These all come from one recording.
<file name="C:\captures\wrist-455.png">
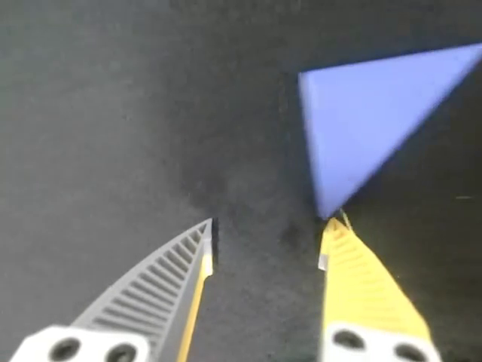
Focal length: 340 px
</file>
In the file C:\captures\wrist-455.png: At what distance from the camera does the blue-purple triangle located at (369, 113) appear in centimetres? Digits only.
10.2
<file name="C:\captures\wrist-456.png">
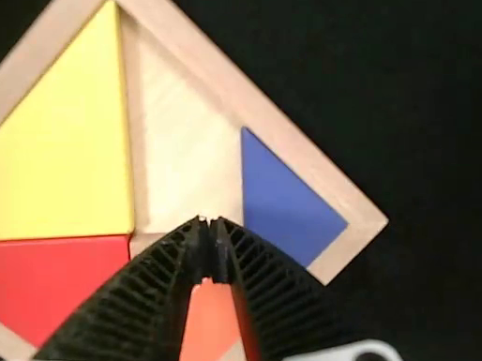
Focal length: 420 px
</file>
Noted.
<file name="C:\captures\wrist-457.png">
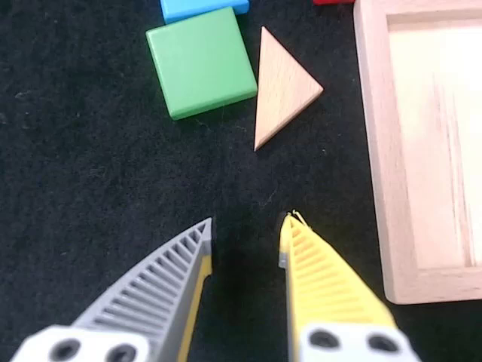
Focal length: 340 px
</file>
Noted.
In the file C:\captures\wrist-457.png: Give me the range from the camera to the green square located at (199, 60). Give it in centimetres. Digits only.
13.1
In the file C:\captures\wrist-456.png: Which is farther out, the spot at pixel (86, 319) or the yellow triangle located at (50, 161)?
yellow triangle located at (50, 161)
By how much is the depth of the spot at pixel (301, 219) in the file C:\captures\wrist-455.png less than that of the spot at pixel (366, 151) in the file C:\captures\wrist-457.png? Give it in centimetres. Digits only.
2.1
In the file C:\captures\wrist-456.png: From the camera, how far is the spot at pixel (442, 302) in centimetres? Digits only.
16.5
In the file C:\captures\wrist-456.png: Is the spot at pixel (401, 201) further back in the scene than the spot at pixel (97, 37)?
Yes.
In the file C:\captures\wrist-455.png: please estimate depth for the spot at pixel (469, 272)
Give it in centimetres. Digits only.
11.4
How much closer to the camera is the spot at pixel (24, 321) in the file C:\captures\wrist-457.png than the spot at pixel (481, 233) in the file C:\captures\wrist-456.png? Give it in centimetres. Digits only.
2.9
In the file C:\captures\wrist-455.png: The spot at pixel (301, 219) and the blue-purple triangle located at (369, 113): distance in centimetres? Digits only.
4.0
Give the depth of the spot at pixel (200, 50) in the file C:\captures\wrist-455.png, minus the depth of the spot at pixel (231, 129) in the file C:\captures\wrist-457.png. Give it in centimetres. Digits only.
-3.6
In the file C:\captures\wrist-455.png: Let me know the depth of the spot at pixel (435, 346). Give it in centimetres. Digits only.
12.5
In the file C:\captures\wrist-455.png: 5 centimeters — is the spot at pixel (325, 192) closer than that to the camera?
No.
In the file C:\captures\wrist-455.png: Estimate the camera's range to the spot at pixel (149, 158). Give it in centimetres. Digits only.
11.6
